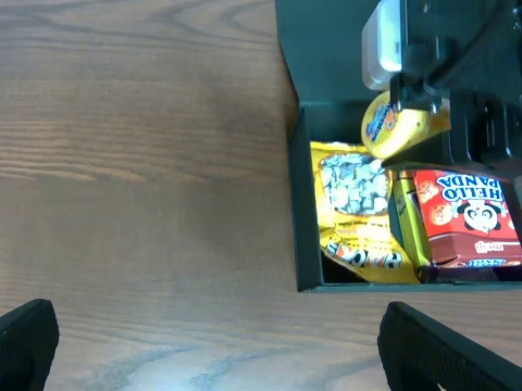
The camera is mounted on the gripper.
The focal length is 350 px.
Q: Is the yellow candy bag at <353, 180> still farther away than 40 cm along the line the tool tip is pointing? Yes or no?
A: no
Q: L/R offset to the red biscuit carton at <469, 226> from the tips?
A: From here, 22.7 cm right.
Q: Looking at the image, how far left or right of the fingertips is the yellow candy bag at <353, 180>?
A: 14.8 cm right.
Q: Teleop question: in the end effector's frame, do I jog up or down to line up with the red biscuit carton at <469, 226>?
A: Go down.
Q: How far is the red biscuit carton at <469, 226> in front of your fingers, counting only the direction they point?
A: About 19.9 cm, forward only.
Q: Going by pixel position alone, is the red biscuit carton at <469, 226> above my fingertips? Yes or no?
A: Yes.
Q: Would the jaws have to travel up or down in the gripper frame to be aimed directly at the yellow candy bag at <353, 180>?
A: It's down in the gripper's frame.
